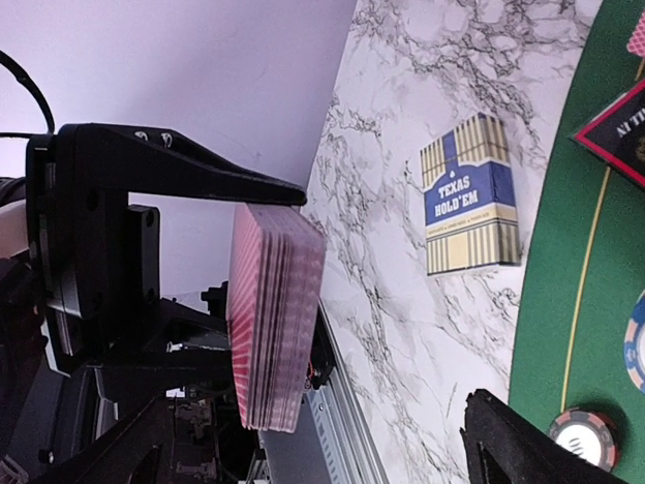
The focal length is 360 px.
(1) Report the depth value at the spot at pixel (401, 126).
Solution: 30.6 cm
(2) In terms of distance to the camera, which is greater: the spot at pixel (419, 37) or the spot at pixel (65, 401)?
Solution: the spot at pixel (65, 401)
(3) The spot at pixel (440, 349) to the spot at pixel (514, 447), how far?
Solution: 17.6 cm
